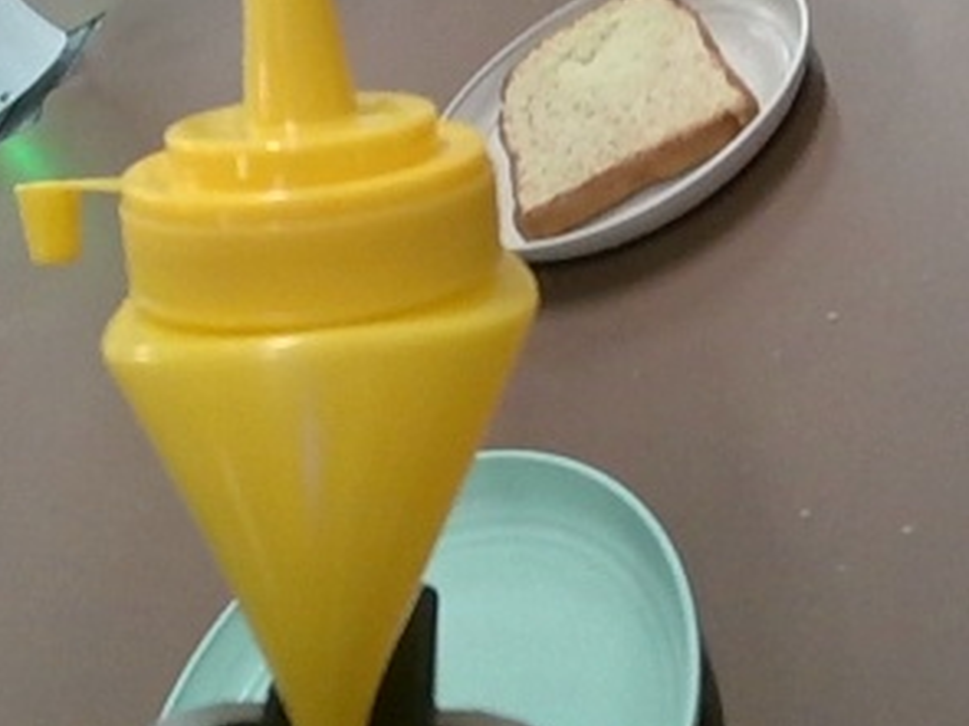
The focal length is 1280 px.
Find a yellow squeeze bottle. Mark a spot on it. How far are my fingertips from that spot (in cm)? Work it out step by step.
Where the fingertips would meet: pixel (375, 662), depth ≈ 16.4 cm
Yellow squeeze bottle: pixel (313, 340), depth ≈ 11.2 cm
Ahead = object depth - fingertip depth = 11.2 - 16.4 = -5.2 cm
Right of the fingertips ≈ -0.2 cm
Down from the fingertips ≈ -4.7 cm
Total distance = √(ahead² + right² + down²) = √((-5.2)² + (-0.2)² + (-4.7)²) = 7.0 cm
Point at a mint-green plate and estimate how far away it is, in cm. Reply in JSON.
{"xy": [569, 622], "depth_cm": 39.8}
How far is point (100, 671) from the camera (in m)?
0.508
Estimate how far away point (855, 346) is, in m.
0.429
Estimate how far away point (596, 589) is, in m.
0.399
